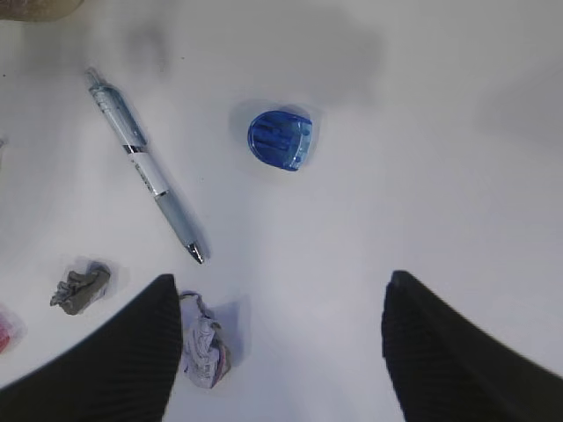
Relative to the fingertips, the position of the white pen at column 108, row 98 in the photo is higher.
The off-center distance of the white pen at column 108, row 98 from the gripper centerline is 10.9 cm left.
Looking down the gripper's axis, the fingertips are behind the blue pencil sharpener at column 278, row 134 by 17.3 cm.
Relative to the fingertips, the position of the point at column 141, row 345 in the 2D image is lower.
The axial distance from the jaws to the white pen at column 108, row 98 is 19.2 cm.
